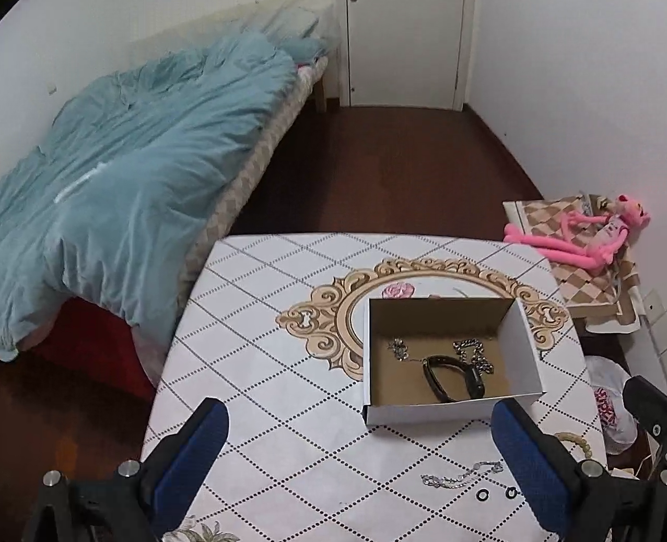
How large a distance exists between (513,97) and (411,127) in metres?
0.71

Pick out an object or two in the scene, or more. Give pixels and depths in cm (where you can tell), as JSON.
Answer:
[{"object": "teal duvet", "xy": [110, 182], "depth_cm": 40.8}, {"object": "chunky silver chain", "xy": [476, 352]}, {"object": "open cardboard box", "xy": [525, 341], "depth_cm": 29.7}, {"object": "black wristband", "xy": [452, 378], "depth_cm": 33.8}, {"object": "patterned table", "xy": [272, 370], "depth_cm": 36.9}, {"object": "thin silver chain", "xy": [462, 479]}]

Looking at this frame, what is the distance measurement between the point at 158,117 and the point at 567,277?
4.271ft

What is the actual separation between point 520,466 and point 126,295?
0.46 metres

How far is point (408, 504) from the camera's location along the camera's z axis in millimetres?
250

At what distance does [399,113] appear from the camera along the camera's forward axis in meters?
2.12

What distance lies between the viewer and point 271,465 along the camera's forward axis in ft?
0.95

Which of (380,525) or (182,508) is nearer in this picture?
(182,508)

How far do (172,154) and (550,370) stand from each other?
684mm

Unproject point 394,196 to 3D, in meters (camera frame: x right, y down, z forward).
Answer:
(0.263, -0.331, 1.369)

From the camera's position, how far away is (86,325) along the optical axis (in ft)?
1.46

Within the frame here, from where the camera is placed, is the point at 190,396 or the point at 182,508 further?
the point at 190,396

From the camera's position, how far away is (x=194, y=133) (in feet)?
1.93

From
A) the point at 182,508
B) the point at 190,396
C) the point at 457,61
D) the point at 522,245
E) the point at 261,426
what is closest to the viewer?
the point at 182,508

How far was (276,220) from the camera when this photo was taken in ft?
4.26

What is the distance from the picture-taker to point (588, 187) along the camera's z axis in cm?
87.3

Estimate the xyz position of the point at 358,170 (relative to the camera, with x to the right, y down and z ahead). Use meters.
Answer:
(0.115, -0.501, 1.537)

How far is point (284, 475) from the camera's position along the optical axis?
11.08 inches
